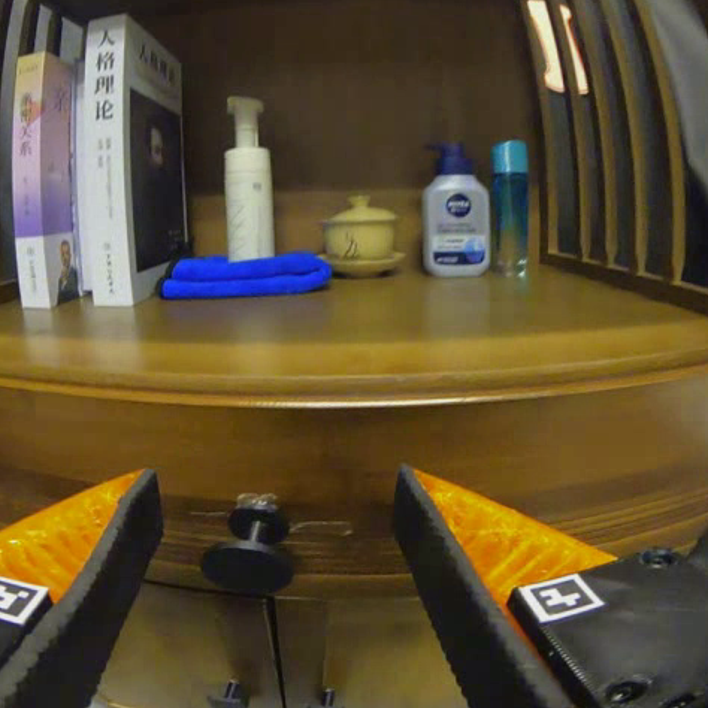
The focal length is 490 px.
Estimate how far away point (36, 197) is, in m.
0.35
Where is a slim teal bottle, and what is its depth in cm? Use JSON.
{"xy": [510, 205], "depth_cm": 42.4}
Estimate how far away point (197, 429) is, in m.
0.20
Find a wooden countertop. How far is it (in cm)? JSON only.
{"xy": [335, 333], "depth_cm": 26.4}
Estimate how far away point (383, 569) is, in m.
0.19
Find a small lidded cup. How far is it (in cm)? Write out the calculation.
Pixel: (360, 233)
Opposite edges: (323, 236), (399, 236)
Size in the image = 399 − 323 = 76 px
True size ≈ 7.1 cm
Distance = focal length × true size ÷ size in the image = 490 × 7.1 ÷ 76 = 45.8 cm
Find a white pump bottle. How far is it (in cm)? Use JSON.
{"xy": [248, 182], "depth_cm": 43.1}
